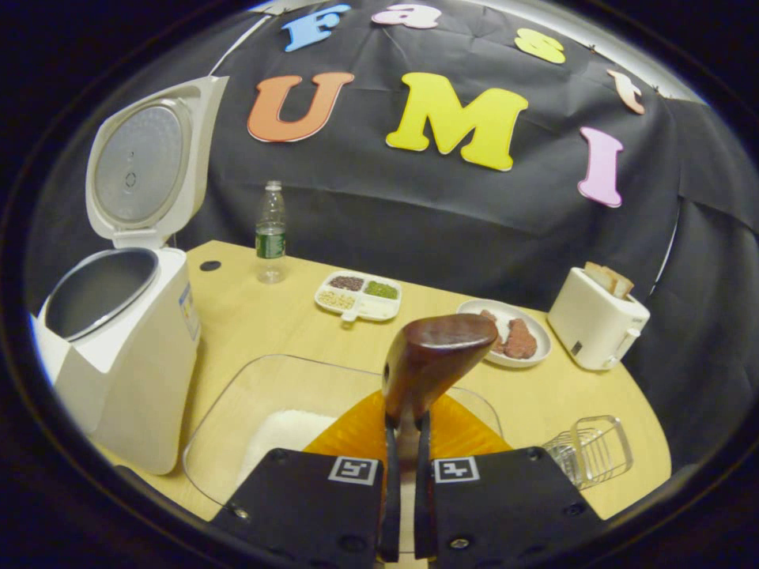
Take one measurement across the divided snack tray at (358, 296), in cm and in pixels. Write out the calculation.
Real size ~ 16.2 cm
Edges: (317, 289), (400, 306)
Apparent size = sqrt((400 - 317)**2 + (306 - 289)**2) = 85 px
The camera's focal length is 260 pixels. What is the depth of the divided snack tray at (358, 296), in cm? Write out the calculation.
Depth = focal length * real size / apparent size = 260 * 16.2 / 85 = 49.6 cm
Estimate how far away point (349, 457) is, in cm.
6.5
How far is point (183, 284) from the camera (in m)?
0.185
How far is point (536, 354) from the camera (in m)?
0.401
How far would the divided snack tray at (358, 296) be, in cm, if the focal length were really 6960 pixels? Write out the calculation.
Depth = focal length * real size / apparent size = 6960 * 16.2 / 85 = 1326.5 cm
